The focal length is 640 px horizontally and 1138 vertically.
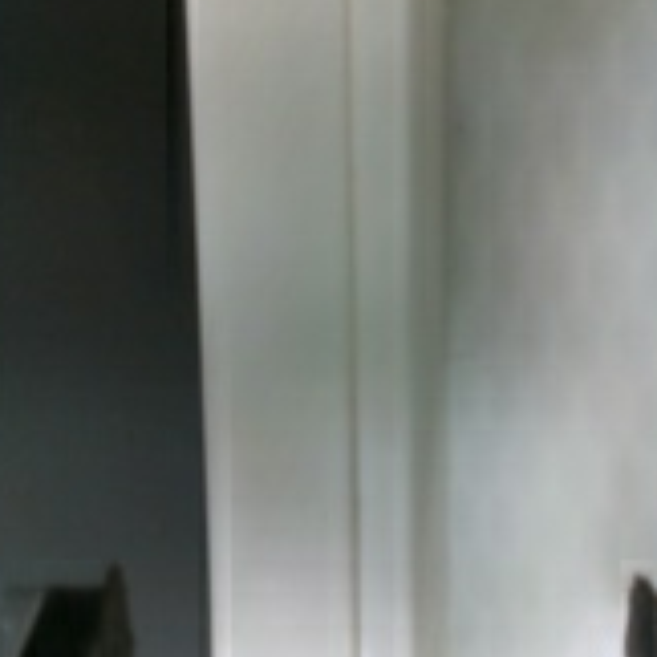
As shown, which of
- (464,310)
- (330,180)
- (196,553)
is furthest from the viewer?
(196,553)

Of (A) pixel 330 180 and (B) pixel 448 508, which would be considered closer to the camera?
(A) pixel 330 180

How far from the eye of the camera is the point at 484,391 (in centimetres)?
10.0

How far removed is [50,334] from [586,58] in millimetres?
104

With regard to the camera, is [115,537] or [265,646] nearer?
[265,646]

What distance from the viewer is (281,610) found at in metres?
0.088

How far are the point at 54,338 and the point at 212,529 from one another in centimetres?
6.0

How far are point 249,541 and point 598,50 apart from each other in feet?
0.201

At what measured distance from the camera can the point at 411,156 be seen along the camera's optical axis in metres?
0.078

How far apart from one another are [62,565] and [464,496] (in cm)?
8.7

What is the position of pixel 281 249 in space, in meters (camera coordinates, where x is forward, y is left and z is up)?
(0.081, 0.006, 0.006)

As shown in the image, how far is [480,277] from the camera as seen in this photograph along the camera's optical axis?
0.097 m

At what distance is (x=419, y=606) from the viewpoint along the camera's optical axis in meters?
0.091

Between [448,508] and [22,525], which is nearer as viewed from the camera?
[448,508]

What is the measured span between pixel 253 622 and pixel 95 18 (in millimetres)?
70

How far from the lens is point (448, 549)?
105mm

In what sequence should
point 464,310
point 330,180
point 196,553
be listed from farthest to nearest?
point 196,553 > point 464,310 > point 330,180

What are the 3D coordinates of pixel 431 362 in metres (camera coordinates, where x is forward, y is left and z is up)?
(0.096, -0.015, -0.003)

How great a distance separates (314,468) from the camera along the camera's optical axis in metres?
0.084

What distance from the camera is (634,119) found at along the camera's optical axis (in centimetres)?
8.8

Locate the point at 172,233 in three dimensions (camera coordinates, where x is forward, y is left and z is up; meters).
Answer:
(0.118, 0.029, 0.010)

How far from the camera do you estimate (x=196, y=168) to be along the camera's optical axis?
0.082 m
